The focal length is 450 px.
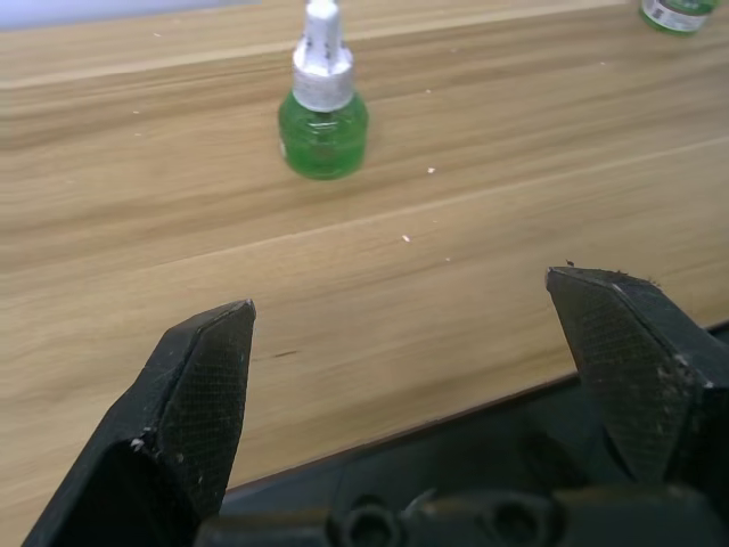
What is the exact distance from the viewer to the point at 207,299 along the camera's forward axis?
18.9cm

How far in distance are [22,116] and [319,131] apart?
0.160 m

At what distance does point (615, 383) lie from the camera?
0.077 m

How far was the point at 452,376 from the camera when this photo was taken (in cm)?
18.3

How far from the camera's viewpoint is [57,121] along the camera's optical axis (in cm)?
23.0

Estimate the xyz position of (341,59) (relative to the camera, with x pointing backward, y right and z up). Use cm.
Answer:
(-18.6, -1.0, 8.8)

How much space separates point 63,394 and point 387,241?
146mm

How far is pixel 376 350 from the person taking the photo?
7.28 inches

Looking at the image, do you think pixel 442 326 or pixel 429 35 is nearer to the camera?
pixel 442 326

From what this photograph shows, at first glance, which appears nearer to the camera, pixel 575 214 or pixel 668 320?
pixel 668 320

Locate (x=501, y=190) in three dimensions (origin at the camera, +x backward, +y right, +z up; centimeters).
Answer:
(-23.4, 7.1, 4.2)

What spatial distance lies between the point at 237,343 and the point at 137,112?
200 mm

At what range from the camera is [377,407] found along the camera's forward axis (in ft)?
0.569

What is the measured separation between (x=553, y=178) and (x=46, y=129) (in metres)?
0.267

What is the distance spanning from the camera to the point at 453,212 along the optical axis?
224 mm

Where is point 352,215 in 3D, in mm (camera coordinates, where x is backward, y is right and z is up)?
(-217, -6, 26)

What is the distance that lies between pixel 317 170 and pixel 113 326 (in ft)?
0.373

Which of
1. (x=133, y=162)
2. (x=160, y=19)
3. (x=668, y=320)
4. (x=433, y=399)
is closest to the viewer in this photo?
(x=668, y=320)

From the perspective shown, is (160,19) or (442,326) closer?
(442,326)

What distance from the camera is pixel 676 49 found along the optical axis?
323mm

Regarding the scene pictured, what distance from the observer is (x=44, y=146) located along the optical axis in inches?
8.70

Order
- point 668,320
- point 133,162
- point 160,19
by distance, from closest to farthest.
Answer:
1. point 668,320
2. point 133,162
3. point 160,19

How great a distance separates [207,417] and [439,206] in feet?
0.567
